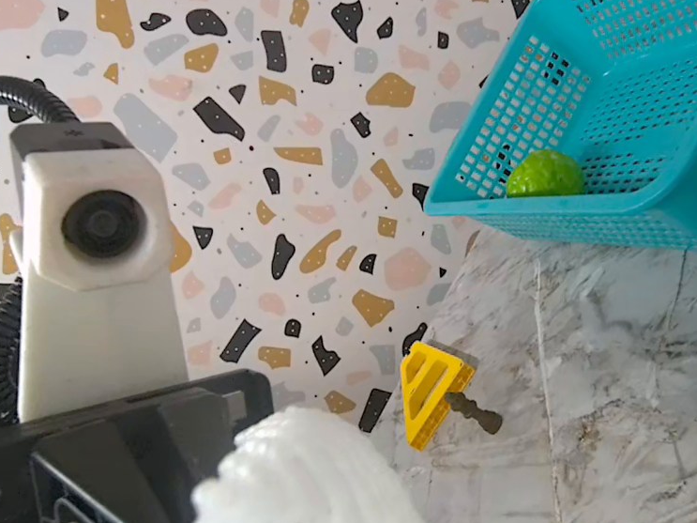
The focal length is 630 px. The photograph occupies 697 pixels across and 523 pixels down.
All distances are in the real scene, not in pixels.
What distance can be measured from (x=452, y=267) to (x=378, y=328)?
12.6 cm

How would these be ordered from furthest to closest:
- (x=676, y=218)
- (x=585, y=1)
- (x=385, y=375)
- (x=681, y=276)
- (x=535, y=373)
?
(x=385, y=375) > (x=585, y=1) > (x=535, y=373) > (x=681, y=276) > (x=676, y=218)

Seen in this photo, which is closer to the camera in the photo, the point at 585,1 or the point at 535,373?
the point at 535,373

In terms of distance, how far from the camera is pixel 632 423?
0.393 m

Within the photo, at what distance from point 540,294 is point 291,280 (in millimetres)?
331

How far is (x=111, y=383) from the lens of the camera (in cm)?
19.5

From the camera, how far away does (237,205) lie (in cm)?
77.2

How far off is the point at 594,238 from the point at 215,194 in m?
0.448

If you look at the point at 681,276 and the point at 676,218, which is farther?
the point at 681,276

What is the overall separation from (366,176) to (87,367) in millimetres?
633

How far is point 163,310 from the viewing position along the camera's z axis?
194 mm

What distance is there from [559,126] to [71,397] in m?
0.584

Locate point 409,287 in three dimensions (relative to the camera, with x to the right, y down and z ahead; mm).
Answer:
(84, 34, 823)

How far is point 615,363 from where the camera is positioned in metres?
0.437

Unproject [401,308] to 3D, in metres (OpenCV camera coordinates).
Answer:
(0.073, 0.059, 0.821)

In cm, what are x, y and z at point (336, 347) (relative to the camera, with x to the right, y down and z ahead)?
(-1.1, 10.5, 80.7)

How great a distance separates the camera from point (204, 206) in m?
0.765

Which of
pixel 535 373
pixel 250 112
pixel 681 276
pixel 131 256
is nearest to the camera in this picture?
pixel 131 256

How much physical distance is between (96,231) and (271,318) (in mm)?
618

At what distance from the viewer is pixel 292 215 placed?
78.6 centimetres

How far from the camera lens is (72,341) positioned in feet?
0.604

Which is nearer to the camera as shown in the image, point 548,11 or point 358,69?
point 548,11

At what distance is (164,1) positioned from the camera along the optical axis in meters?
0.742
